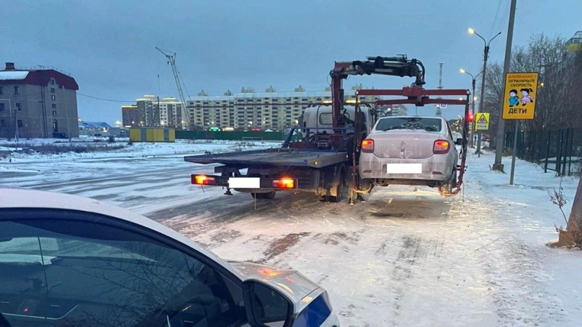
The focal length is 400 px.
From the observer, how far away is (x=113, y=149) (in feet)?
116

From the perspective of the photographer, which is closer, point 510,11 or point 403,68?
point 403,68

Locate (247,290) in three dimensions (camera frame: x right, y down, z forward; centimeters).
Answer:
(-19, 54, 171)

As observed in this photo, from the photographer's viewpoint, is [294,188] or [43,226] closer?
[43,226]

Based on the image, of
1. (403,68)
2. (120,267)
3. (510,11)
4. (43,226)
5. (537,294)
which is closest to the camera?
(43,226)

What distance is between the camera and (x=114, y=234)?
56.2 inches

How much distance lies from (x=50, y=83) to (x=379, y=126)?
8270cm

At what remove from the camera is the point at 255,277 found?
214cm

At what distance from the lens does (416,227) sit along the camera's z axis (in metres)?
6.89

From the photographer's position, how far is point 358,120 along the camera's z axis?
28.9ft

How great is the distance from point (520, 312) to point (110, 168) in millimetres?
17730

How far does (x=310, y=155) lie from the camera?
796 centimetres

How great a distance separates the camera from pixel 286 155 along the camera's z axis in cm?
835

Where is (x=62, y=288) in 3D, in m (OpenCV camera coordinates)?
(-0.81, 0.44, 1.42)

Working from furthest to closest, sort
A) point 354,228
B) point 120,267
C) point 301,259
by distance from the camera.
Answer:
point 354,228 → point 301,259 → point 120,267

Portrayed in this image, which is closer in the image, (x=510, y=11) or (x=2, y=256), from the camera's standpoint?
(x=2, y=256)

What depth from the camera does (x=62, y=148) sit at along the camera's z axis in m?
31.6

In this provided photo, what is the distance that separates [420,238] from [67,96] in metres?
87.9

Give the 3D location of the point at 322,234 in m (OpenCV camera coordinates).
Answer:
(0.51, 1.12, 6.38)

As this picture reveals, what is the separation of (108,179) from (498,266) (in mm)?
12573

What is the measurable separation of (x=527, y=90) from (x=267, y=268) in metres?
11.2

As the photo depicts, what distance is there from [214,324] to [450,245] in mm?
4941

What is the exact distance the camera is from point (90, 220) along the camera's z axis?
1340 millimetres
